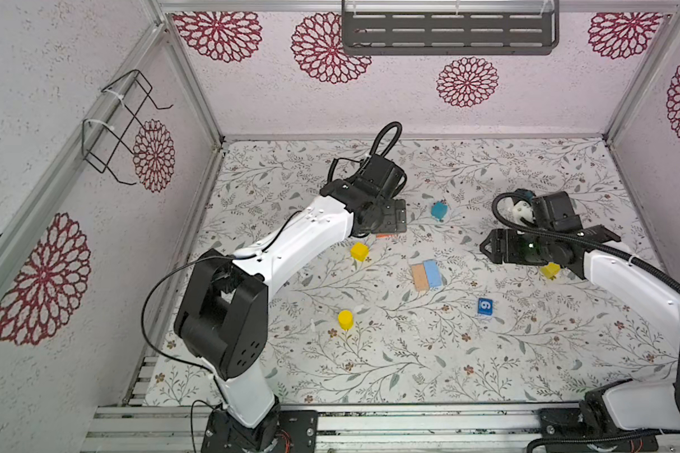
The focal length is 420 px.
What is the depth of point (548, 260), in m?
0.732
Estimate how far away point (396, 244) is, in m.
1.017
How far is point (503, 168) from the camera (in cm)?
116.7
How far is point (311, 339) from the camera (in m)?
0.867
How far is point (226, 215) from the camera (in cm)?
106.9
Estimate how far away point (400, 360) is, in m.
0.841
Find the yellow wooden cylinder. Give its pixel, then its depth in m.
(345, 319), 0.868 m
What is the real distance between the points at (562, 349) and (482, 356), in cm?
16.7
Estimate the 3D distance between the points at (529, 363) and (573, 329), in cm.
12.6
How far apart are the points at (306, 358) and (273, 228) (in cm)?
33.4
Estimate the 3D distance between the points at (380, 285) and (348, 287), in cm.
7.4
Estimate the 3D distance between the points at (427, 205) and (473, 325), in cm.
32.5
